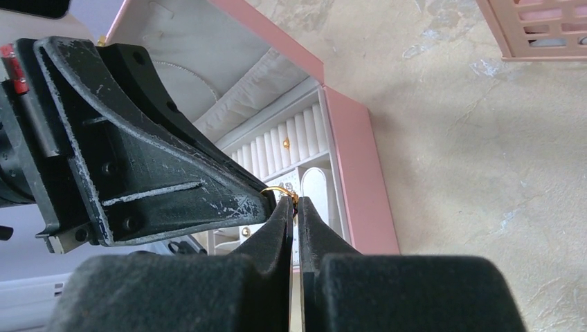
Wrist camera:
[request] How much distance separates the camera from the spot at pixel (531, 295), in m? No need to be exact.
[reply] 0.23 meters
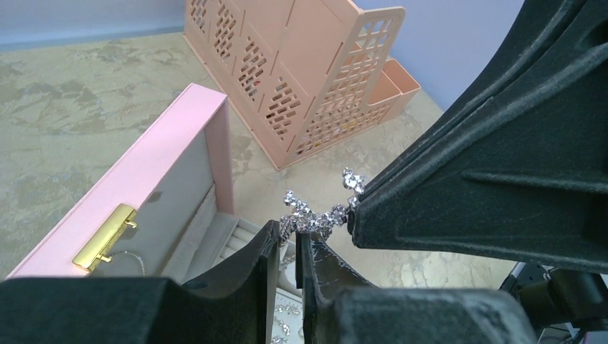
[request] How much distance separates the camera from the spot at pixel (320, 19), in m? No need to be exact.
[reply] 0.31 meters
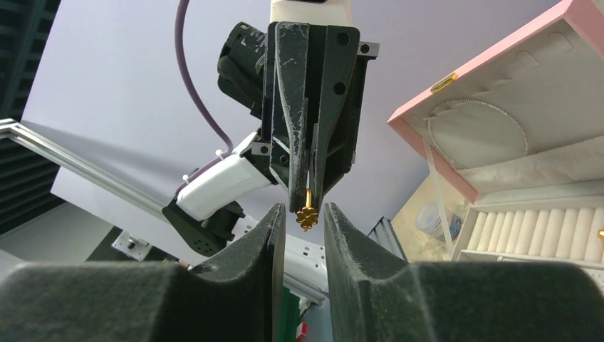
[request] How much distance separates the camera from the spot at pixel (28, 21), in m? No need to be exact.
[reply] 2.11 meters
